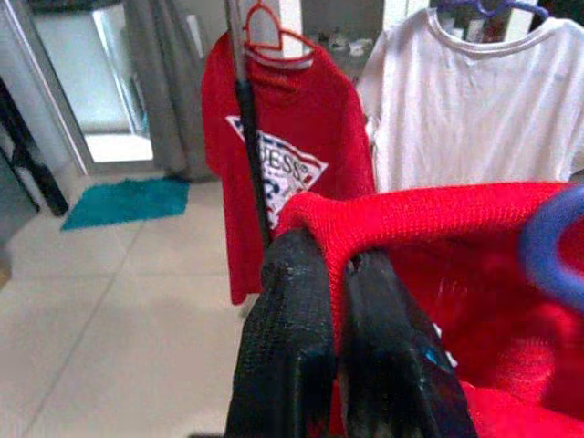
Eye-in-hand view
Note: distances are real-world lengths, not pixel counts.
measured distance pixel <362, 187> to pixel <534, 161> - 30.7 centimetres.
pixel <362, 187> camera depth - 53.0 centimetres.
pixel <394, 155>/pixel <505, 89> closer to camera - Pixel <505, 89>.
